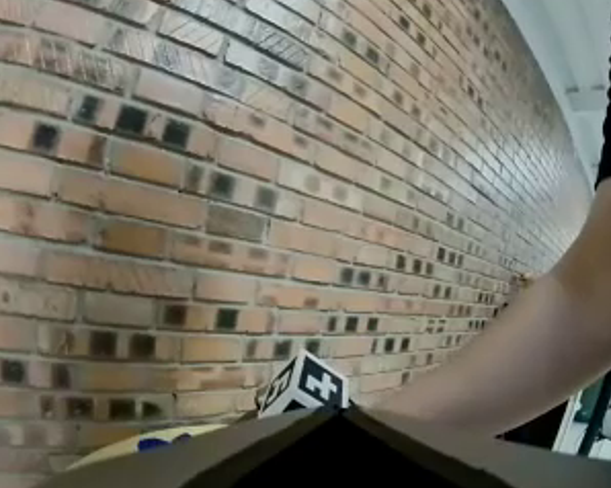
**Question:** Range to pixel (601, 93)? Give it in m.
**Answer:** Maybe 1.965 m.

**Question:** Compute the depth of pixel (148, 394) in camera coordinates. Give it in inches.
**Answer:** Approximately 19.9 in.

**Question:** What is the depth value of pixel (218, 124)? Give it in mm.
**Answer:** About 537 mm.

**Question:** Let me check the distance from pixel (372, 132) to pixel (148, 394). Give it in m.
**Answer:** Around 0.758 m, point to point.

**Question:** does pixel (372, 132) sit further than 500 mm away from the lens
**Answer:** Yes

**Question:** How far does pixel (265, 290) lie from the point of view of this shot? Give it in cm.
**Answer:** About 62.4 cm from the camera.

